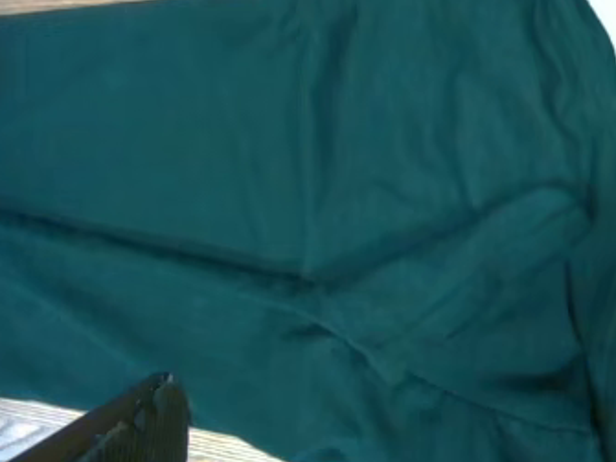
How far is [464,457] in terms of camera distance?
1.183ft

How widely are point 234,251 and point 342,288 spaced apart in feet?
0.27

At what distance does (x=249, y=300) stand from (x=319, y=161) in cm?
10.7

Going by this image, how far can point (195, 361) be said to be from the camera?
0.44 meters

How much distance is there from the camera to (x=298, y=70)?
39.6cm

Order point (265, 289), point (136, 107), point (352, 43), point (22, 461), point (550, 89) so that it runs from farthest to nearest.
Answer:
point (136, 107) → point (265, 289) → point (352, 43) → point (550, 89) → point (22, 461)

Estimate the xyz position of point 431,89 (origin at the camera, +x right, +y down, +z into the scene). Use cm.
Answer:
(7.6, -8.8, 35.8)

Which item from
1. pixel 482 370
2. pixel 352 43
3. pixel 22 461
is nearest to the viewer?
pixel 22 461

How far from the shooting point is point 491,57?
341 millimetres

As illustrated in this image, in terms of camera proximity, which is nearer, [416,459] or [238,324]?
[416,459]

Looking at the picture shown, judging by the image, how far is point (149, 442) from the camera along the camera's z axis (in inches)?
3.50

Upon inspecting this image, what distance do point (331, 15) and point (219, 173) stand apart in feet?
0.43

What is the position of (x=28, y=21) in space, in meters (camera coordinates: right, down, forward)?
(-0.214, -0.164, 0.493)

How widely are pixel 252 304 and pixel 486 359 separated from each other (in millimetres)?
161

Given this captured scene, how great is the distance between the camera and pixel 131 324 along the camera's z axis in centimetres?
46.6

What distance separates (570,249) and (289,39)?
0.740 feet

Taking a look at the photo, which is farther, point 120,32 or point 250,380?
point 120,32

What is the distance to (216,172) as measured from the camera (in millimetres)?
429

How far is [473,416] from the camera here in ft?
1.17

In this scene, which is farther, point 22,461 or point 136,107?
point 136,107

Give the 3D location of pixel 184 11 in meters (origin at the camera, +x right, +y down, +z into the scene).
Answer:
(-0.085, -0.155, 0.431)

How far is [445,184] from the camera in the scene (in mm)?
359

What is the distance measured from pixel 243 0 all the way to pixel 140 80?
0.322ft
